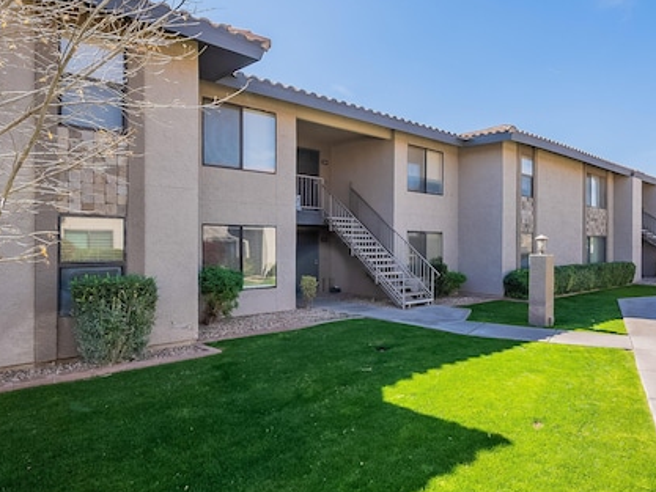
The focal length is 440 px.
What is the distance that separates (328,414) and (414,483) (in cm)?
176

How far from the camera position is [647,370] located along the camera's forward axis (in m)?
6.04

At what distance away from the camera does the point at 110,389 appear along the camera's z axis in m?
6.46

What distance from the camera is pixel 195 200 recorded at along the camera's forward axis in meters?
8.92

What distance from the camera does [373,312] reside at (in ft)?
39.0

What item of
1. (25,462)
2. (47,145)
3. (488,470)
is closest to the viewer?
(488,470)

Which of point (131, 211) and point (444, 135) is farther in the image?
point (444, 135)

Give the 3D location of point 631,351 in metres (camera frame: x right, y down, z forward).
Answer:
(5.47, 1.90, 7.11)

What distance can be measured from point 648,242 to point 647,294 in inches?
368

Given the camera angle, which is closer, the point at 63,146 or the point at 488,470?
the point at 488,470

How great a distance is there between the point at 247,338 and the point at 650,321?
9.54 m

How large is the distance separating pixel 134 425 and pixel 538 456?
167 inches

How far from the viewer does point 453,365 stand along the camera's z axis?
6.70 metres

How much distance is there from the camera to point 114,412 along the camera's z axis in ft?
18.4

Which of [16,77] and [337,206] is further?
[337,206]

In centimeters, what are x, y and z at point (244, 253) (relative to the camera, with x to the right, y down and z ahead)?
(-199, 19, 1150)

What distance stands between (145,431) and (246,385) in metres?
1.54

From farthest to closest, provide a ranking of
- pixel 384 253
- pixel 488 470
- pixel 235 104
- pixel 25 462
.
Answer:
pixel 384 253 → pixel 235 104 → pixel 25 462 → pixel 488 470

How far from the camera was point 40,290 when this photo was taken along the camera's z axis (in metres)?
7.63

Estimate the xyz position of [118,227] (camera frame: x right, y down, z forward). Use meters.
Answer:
(-3.54, -0.34, 8.31)

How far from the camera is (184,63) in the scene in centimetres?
861

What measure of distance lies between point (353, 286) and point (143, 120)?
892 cm

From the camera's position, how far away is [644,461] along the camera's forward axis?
140 inches
